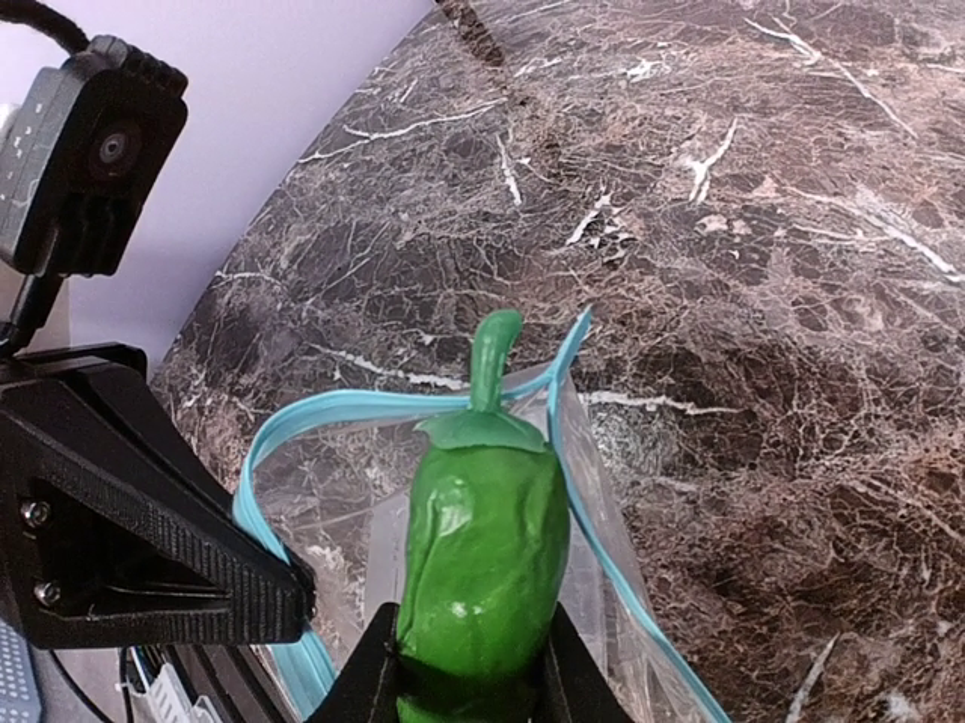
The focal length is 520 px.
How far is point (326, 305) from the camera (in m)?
0.371
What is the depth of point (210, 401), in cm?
40.7
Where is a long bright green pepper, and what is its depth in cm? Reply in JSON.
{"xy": [487, 549], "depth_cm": 6.8}
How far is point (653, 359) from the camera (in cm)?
21.7
